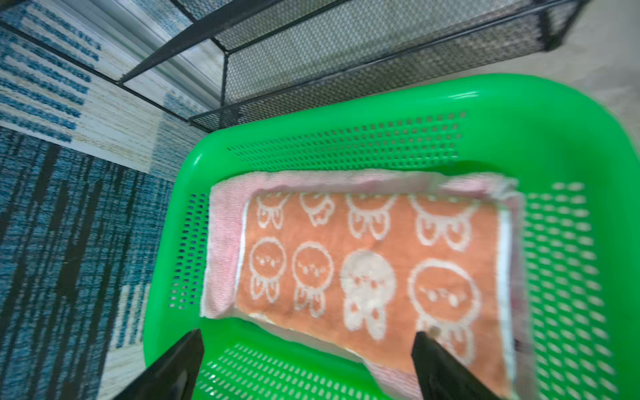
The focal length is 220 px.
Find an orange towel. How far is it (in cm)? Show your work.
Location: (361, 270)
Edges: (240, 269), (507, 300)
Span in the image = sqrt((507 - 240)**2 + (300 - 269)**2) = 269 px
Real span ~ 25.4 cm
Depth = focal length * real span / span in the image = 220 * 25.4 / 269 = 20.8 cm
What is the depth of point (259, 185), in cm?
30.0
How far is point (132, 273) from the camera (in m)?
0.297
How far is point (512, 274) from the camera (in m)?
0.177
